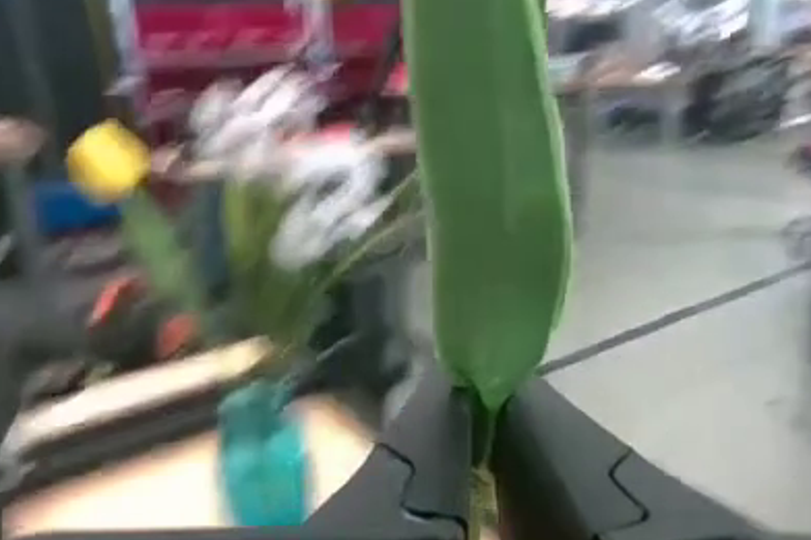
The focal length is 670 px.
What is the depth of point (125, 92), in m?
3.662
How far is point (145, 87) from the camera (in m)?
3.702
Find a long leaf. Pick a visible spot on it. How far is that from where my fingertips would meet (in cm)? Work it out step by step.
Where the fingertips would meet: pixel (484, 386), depth ~ 10.9 cm
Long leaf: pixel (483, 145), depth ~ 7.9 cm
Forward = object depth - fingertip depth = 7.9 - 10.9 = -3.0 cm
Right of the fingertips ~ -0.3 cm
Down from the fingertips ~ -3.3 cm
Straight-line distance = sqrt(forward**2 + right**2 + down**2) = sqrt((-3.0)**2 + (-0.3)**2 + (-3.3)**2) = 4.5 cm
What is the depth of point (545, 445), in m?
0.075
